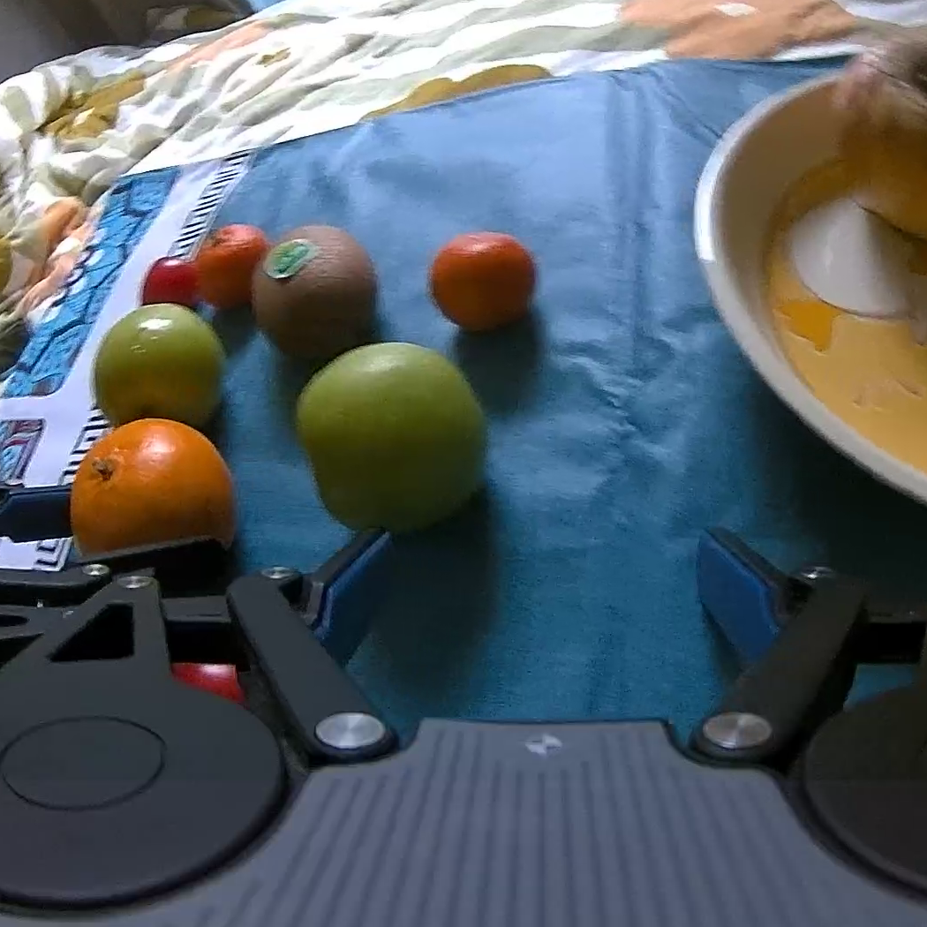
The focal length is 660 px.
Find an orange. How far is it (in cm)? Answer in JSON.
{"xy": [152, 480], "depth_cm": 17.5}
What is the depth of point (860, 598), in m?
0.08
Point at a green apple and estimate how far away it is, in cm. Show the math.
Pixel: (388, 420)
Edge pixels: (364, 346), (425, 526)
Size in pixels = √((425 - 364)² + (526 - 346)²) = 190 px
True size ≈ 5.2 cm
Depth = focal length × true size / size in pixels = 660 × 5.2 / 190 = 18.1 cm
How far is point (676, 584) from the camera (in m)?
0.16
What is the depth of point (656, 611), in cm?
16.1
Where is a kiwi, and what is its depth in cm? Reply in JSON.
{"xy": [313, 285], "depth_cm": 22.1}
